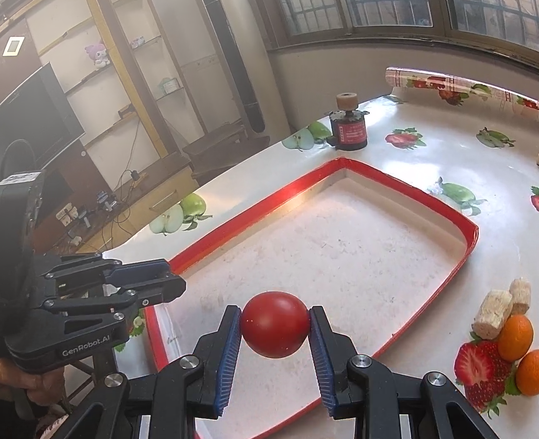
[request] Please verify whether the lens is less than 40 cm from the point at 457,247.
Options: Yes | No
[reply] Yes
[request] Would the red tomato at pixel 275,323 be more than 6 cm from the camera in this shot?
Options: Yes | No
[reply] Yes
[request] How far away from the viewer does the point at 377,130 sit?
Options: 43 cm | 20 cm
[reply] 43 cm
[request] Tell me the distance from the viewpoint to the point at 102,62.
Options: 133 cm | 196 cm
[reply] 133 cm
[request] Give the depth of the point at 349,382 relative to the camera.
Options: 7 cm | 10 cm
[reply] 7 cm
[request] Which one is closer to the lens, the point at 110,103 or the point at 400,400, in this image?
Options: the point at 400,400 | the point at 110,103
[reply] the point at 400,400
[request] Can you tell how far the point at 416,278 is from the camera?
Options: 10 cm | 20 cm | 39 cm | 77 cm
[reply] 20 cm
